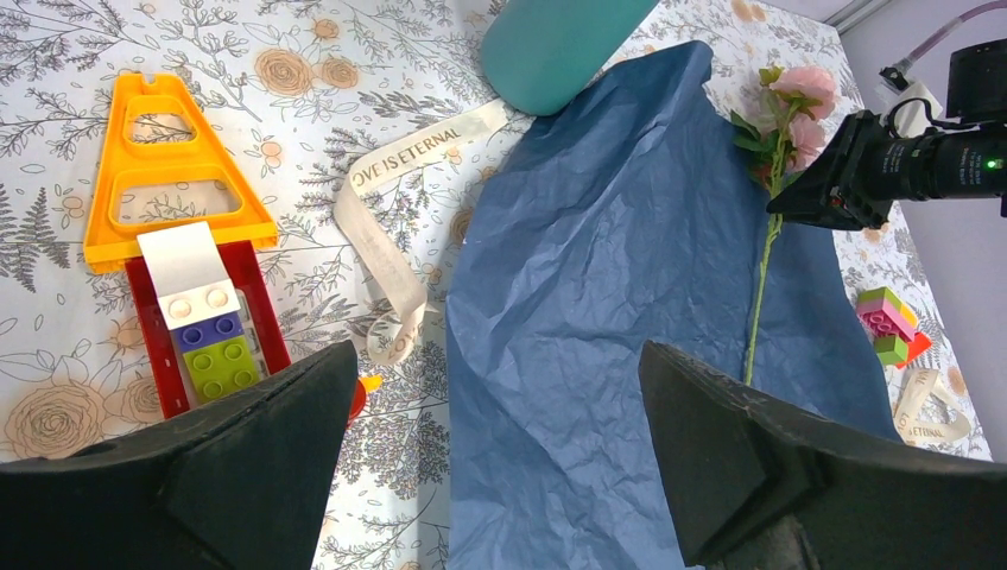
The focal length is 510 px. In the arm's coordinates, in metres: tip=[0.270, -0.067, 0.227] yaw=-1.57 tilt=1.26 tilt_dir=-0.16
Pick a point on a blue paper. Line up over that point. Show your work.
Blue paper: pixel (613, 248)
Where the gripper would land: (354, 419)
Error right in the image ≈ 0.202 m
Error up in the image ≈ 0.155 m
Image right, in the arm's axes = (cos(yaw), sin(yaw)) = (cos(-1.57), sin(-1.57)) = (0.001, -1.000)
Image up, in the arm's axes = (-sin(yaw), cos(yaw)) = (1.000, 0.001)
Move = error right · image right + error up · image up = 0.202 · (0.001, -1.000) + 0.155 · (1.000, 0.001) = (0.155, -0.202) m
Target = tip + move = (0.270, -0.067) + (0.155, -0.202) = (0.425, -0.269) m
Length of the move = √(0.155² + (-0.202)²) = 0.255 m
Lined up to begin with (within 0.02 m)? 0.255 ≥ 0.02, so no
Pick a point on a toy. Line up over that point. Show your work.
Toy: pixel (138, 165)
Where the gripper would land: (354, 419)
Error right in the image ≈ -0.144 m
Error up in the image ≈ 0.134 m
Image right, in the arm's axes = (cos(yaw), sin(yaw)) = (cos(-1.57), sin(-1.57)) = (0.001, -1.000)
Image up, in the arm's axes = (-sin(yaw), cos(yaw)) = (1.000, 0.001)
Move = error right · image right + error up · image up = -0.144 · (0.001, -1.000) + 0.134 · (1.000, 0.001) = (0.134, 0.144) m
Target = tip + move = (0.270, -0.067) + (0.134, 0.144) = (0.404, 0.077) m
Length of the move = √(0.134² + 0.144²) = 0.197 m
Lined up to begin with (within 0.02 m)? 0.197 ≥ 0.02, so no
